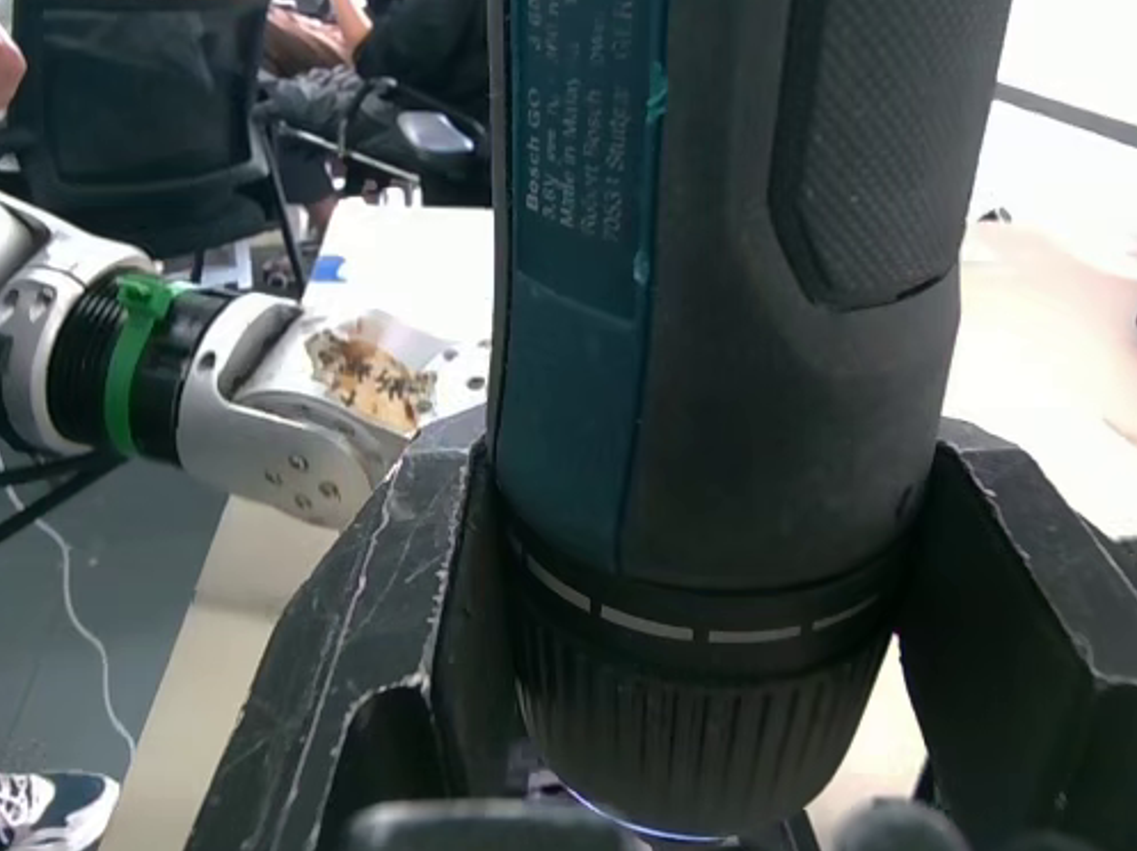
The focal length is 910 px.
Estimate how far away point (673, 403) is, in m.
0.062
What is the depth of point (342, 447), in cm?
24.5
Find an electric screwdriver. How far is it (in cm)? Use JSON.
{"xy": [746, 92], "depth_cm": 5.6}
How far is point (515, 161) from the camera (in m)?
0.064
